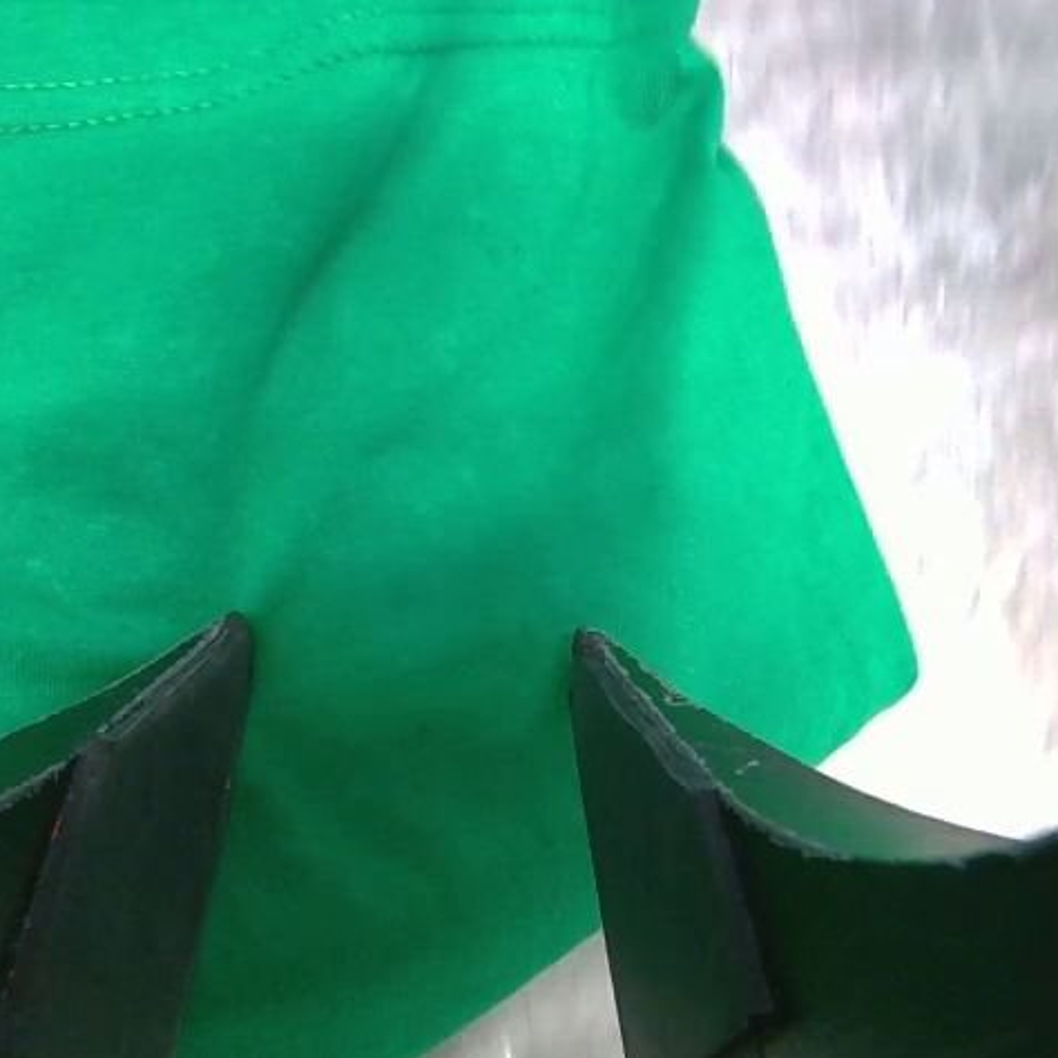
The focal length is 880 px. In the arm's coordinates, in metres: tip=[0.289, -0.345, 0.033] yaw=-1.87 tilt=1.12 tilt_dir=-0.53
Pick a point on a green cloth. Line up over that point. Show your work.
Green cloth: pixel (351, 324)
Spot straight below the gripper: (380, 649)
Offset right in the image ≈ -0.008 m
Offset up in the image ≈ 0.061 m
Image right, in the arm's axes = (cos(yaw), sin(yaw)) = (cos(-1.87), sin(-1.87)) = (-0.295, -0.956)
Image up, in the arm's axes = (-sin(yaw), cos(yaw)) = (0.956, -0.295)
Move = offset right * image right + offset up * image up = -0.008 * (-0.295, -0.956) + 0.061 * (0.956, -0.295) = (0.061, -0.010) m
New position = tip + move = (0.289, -0.345) + (0.061, -0.010) = (0.350, -0.355) m
Distance to move = sqrt(0.061^2 + (-0.010)^2) = 0.062 m
Already lined up (within 0.02 m)? 0.062 >= 0.02, so no
